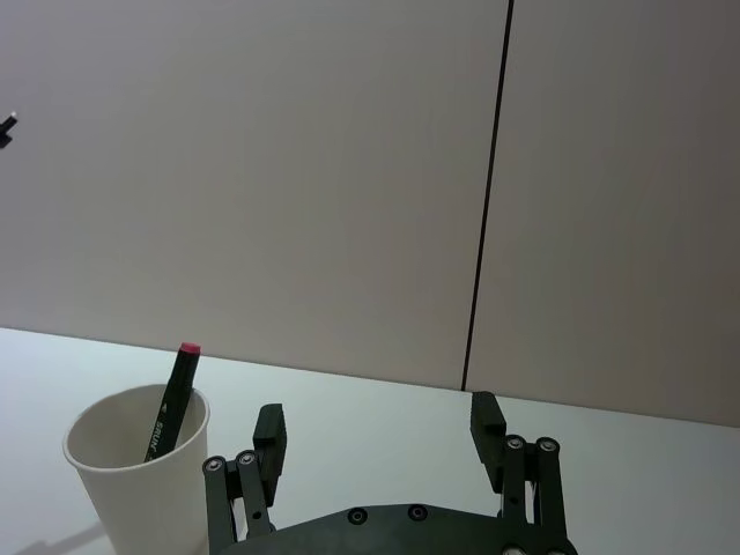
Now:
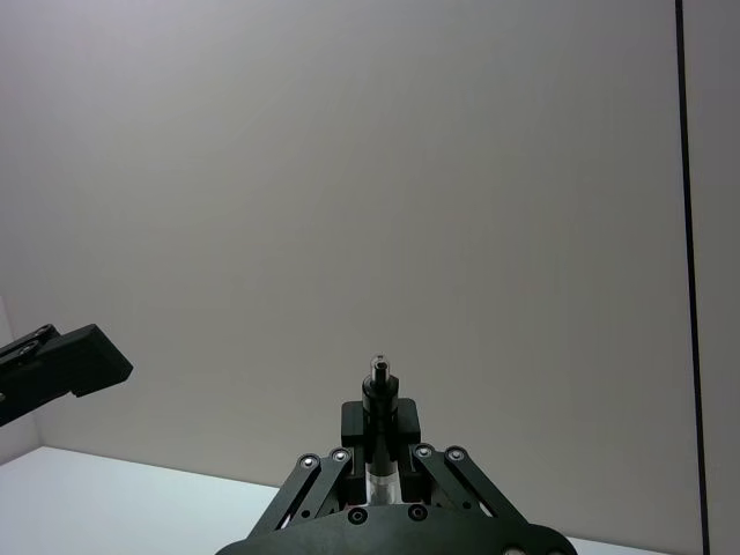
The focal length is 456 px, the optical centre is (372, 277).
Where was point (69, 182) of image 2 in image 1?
out of view
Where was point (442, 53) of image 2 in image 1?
out of view
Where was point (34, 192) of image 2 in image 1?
out of view
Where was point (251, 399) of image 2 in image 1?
[93, 254]
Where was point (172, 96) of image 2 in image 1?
out of view
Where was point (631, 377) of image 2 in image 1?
[442, 242]
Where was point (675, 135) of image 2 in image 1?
[504, 33]
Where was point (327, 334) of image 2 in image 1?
[176, 191]
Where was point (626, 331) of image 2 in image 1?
[443, 203]
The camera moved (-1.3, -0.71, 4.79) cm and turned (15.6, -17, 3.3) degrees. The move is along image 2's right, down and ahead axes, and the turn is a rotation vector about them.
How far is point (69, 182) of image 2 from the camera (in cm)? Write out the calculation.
Match in image 1: out of view, so can't triangulate
Depth by eye ≈ 70.1 cm
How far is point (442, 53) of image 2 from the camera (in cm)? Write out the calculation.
Match in image 1: out of view, so can't triangulate
Depth by eye ≈ 46.0 cm
